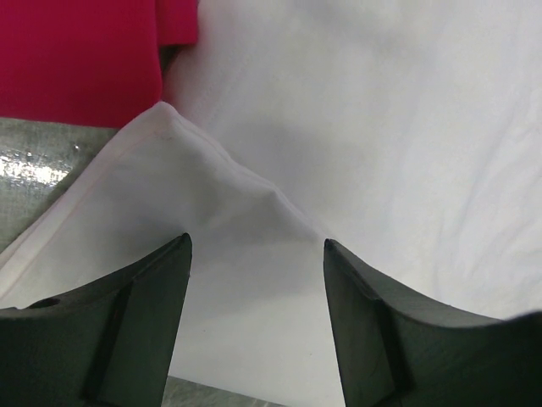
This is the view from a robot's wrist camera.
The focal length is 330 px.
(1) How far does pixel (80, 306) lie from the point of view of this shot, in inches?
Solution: roughly 3 in
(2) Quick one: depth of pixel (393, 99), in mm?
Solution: roughly 171 mm
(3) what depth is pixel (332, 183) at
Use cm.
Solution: roughly 18 cm
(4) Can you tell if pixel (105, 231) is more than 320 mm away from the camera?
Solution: no
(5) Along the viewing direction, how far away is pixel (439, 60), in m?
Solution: roughly 0.17 m
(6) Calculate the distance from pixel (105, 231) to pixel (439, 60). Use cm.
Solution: roughly 18 cm
